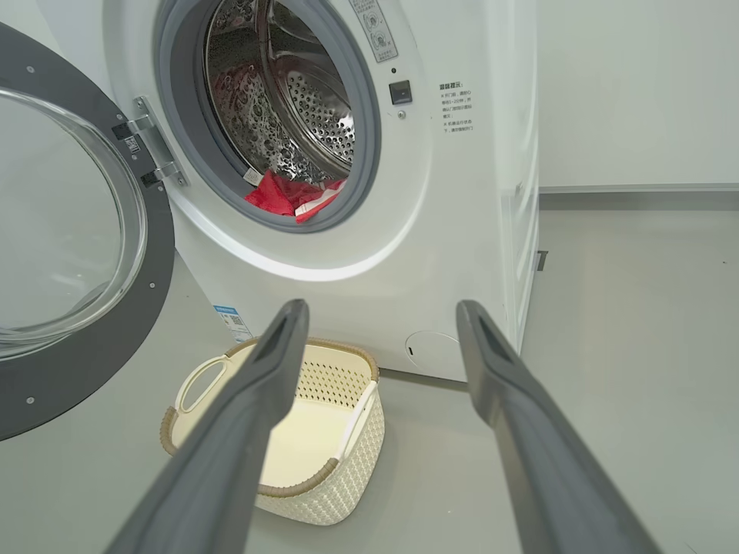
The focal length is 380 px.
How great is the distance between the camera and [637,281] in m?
0.67

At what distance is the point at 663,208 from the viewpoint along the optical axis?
0.82m

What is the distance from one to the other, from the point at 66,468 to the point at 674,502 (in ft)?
2.90

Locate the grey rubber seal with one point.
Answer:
(369, 153)

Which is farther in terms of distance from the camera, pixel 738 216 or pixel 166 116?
pixel 738 216

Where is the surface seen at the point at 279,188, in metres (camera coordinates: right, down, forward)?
(-0.133, -0.130, 0.560)

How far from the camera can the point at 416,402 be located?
1.879 ft

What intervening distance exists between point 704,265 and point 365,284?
1.994 ft

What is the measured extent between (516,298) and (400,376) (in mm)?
225

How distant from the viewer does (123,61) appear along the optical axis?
1.489 feet

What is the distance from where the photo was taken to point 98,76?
0.47 meters

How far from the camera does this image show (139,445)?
64.3 cm

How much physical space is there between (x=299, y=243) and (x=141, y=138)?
0.24 m

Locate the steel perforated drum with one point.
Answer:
(315, 108)

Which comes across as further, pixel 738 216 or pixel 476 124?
pixel 738 216

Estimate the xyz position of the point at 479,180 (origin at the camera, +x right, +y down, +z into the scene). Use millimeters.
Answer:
(105, -93, 368)

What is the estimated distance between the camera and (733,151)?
70.7cm

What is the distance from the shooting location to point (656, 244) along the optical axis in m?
0.73

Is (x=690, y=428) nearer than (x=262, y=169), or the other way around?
(x=690, y=428)
